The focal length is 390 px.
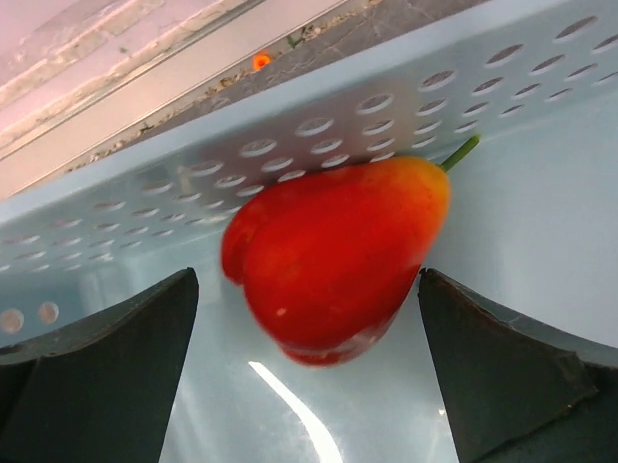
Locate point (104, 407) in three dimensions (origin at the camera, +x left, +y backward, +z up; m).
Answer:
(0.044, -0.084, -0.038)

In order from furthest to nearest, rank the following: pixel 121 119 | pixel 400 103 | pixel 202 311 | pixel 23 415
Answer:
pixel 121 119
pixel 202 311
pixel 400 103
pixel 23 415

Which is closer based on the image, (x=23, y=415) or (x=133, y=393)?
(x=23, y=415)

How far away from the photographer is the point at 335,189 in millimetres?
111

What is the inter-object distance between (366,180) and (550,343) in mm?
61

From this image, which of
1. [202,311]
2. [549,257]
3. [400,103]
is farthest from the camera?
[202,311]

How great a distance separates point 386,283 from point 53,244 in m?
0.104

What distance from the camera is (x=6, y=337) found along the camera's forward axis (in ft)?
0.463

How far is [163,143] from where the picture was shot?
8.6 centimetres

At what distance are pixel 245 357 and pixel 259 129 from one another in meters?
0.110

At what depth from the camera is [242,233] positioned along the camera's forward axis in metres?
0.111

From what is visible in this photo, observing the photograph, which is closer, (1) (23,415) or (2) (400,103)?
(1) (23,415)

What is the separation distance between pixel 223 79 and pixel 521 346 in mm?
173

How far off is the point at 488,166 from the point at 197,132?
110 millimetres

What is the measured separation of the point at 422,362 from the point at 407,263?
0.060 metres

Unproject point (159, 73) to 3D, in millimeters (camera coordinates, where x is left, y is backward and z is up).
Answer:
(76, -197, 80)

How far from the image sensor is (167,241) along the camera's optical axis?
0.165m

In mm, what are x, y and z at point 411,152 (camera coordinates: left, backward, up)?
(-35, -132, 27)

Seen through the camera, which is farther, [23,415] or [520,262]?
[520,262]

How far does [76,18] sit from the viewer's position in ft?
0.537

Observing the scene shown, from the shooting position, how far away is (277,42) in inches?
7.38

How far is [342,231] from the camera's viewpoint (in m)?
0.104

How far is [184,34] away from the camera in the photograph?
191 mm
